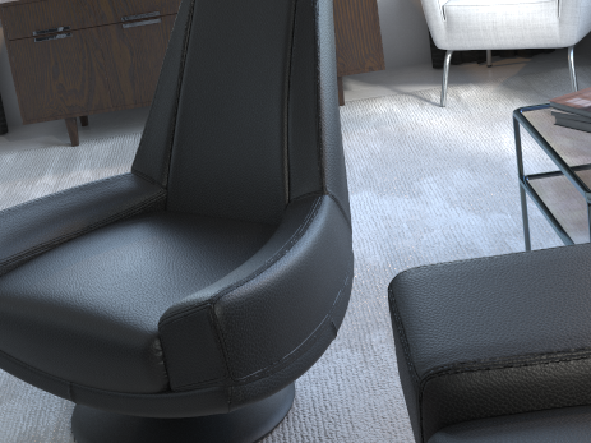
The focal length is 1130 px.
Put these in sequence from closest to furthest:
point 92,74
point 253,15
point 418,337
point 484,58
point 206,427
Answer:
point 418,337, point 206,427, point 253,15, point 92,74, point 484,58

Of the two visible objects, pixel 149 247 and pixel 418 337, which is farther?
pixel 149 247

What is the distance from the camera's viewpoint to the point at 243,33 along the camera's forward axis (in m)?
2.44

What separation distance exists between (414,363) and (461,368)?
7 cm

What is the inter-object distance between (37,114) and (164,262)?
2207 millimetres

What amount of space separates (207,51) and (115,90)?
71.5 inches

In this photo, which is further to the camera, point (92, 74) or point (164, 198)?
point (92, 74)

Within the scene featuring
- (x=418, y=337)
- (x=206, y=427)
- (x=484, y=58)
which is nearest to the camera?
(x=418, y=337)

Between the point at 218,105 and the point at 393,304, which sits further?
the point at 218,105

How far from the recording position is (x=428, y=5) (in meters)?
4.02

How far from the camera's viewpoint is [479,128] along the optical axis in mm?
3875

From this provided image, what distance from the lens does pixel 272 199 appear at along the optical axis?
2399mm

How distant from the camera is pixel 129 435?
7.50 ft

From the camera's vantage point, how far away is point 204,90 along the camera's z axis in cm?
249

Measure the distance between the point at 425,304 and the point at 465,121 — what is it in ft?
7.35

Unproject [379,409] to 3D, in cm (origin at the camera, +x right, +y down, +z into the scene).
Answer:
(16, 37, 233)

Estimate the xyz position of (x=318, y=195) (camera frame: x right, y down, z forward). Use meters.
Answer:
(0.04, -0.05, 2.29)

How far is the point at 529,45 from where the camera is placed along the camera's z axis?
12.9 feet

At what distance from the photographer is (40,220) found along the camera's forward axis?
2420 millimetres

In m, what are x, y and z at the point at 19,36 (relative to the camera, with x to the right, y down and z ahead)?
(-1.03, -0.69, 4.13)

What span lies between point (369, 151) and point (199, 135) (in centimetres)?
139

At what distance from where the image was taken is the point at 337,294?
7.17ft

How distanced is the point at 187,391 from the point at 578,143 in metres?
1.00
